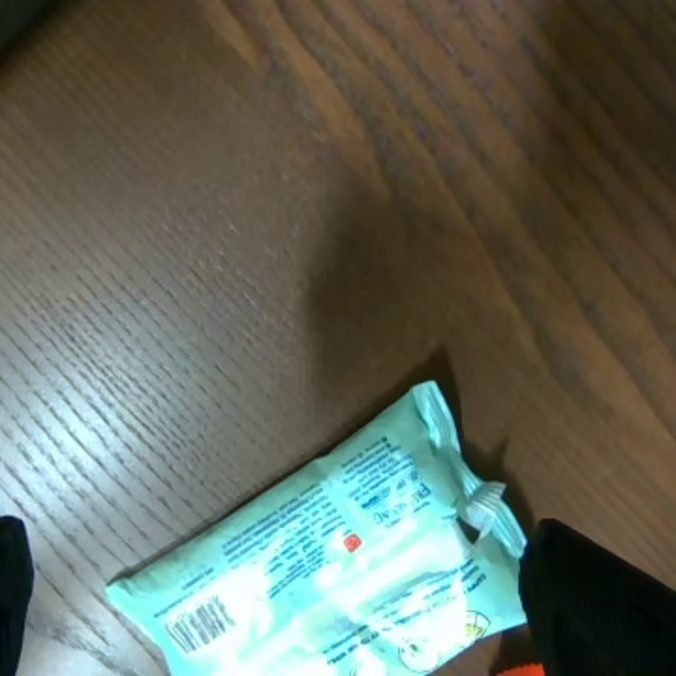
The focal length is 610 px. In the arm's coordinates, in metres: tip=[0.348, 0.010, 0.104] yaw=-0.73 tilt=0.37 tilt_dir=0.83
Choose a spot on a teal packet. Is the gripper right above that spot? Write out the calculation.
Teal packet: pixel (338, 583)
Where the gripper would land: (268, 408)
Error right in the picture ≈ 0.023 m
Error up in the picture ≈ -0.053 m
Picture right, in the arm's axes = (cos(yaw), sin(yaw)) = (cos(-0.73), sin(-0.73)) = (0.745, -0.667)
Picture up, in the arm's axes = (-sin(yaw), cos(yaw)) = (0.667, 0.745)
Move = error right × picture right + error up × picture up = 0.023 × (0.745, -0.667) + (-0.053) × (0.667, 0.745) = (-0.018, -0.055) m
Target = tip + move = (0.348, 0.010) + (-0.018, -0.055) = (0.330, -0.045) m
Length of the move = √((-0.018)² + (-0.055)²) = 0.058 m
Lined up (within 0.02 m)? 0.058 ≥ 0.02, so no
